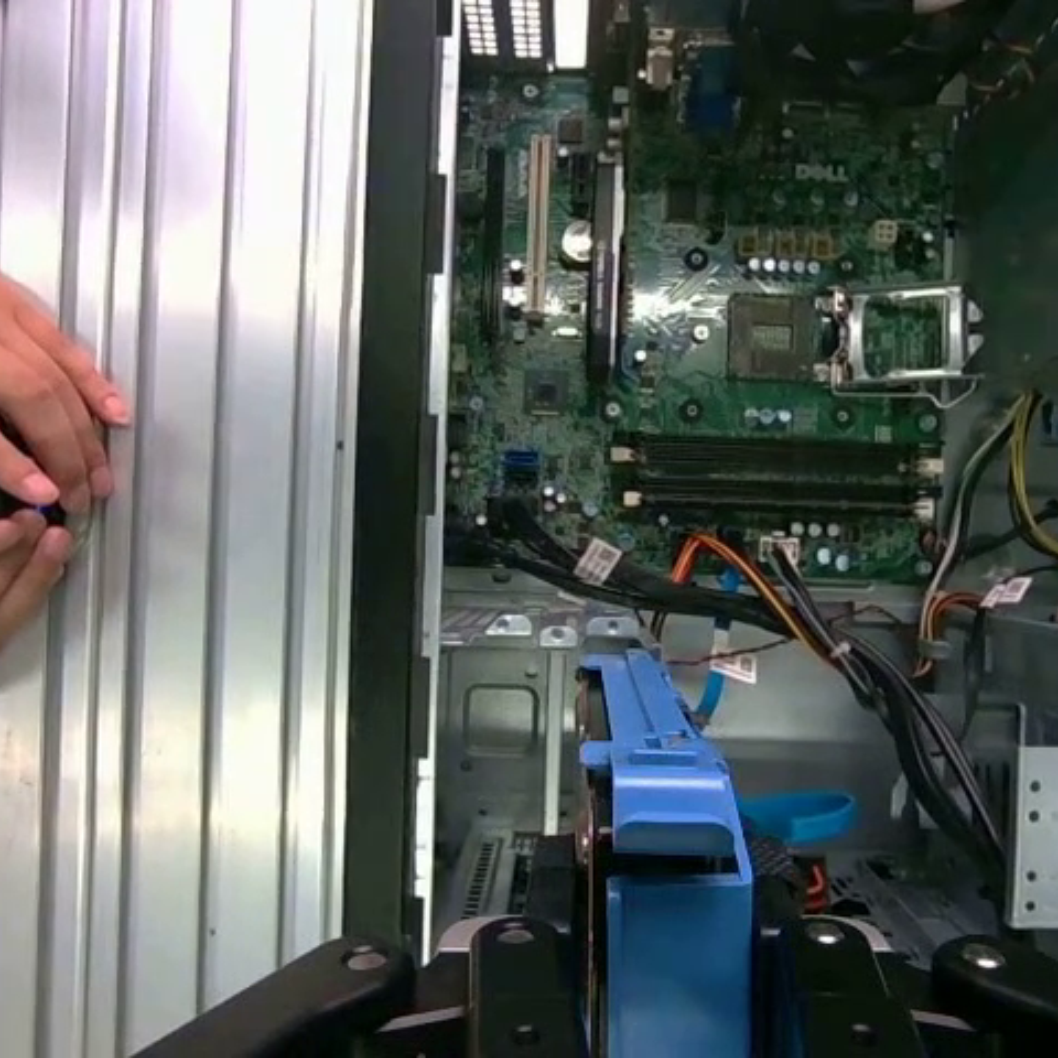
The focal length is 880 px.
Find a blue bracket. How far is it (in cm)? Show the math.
Pixel: (682, 876)
Opposite edges: (613, 861), (747, 848)
Span in the image = √((747 − 613)² + (861 − 848)²) = 135 px
True span ≈ 2.1 cm
Distance from the camera = focal length × true span ÷ span in the image = 880 × 2.1 ÷ 135 = 13.7 cm
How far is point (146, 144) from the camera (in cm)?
44.0
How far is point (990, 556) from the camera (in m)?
0.44
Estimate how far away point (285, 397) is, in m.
0.44
